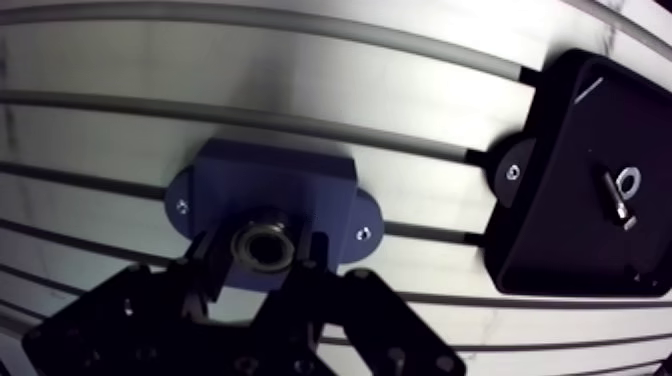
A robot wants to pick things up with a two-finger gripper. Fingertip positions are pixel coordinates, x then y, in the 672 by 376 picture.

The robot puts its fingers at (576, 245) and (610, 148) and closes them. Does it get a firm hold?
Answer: No

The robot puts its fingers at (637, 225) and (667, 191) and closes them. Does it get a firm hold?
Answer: No

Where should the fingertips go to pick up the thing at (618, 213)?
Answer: [[589, 213], [625, 174]]

